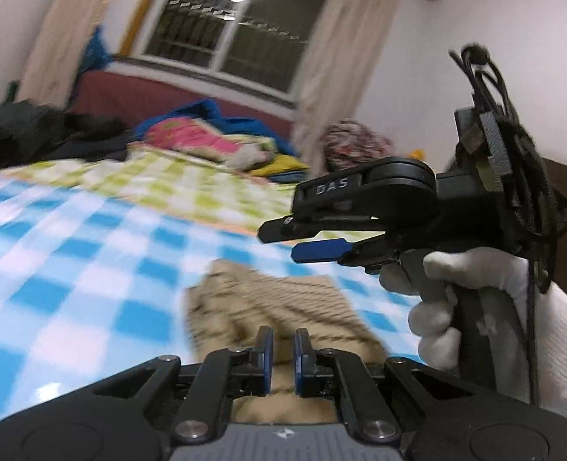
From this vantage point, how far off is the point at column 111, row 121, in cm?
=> approximately 80 centimetres
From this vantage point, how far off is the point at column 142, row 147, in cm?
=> approximately 109 centimetres
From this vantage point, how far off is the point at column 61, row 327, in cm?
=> approximately 20 centimetres
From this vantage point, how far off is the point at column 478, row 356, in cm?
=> approximately 13 centimetres
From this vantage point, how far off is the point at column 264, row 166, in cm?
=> approximately 184 centimetres
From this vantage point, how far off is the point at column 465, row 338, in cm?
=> approximately 14 centimetres
